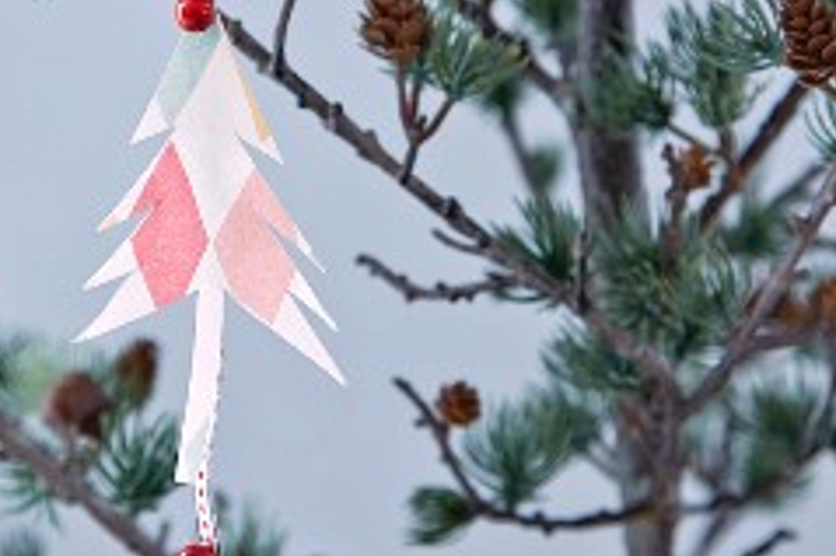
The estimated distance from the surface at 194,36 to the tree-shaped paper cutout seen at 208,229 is 4.5 cm.
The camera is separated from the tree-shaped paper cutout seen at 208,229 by 93.1 cm.
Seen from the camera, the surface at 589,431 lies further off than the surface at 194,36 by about 26.8 cm.
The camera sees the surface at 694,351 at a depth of 107.3 cm.
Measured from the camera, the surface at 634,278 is 107.7 cm away.
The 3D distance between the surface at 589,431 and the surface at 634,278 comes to 14.4 cm.
